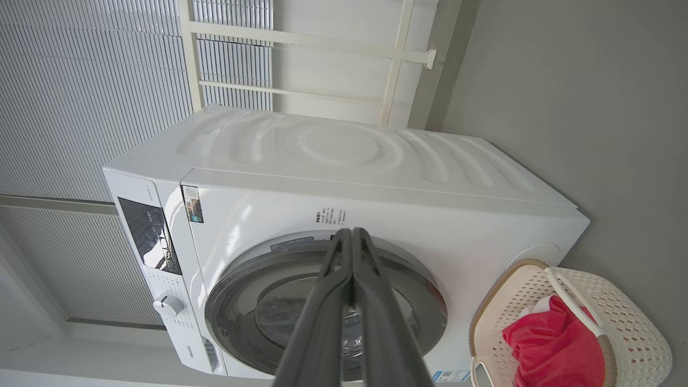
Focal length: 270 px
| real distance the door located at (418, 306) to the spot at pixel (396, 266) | 135 mm |
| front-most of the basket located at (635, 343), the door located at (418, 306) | the basket |
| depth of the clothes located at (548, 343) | 431 mm |
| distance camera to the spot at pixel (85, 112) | 1290 mm |
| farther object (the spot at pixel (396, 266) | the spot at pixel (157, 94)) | the spot at pixel (157, 94) |
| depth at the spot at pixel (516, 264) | 484 mm |
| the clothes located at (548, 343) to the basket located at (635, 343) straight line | 139 mm |
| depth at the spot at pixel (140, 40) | 1151 mm |
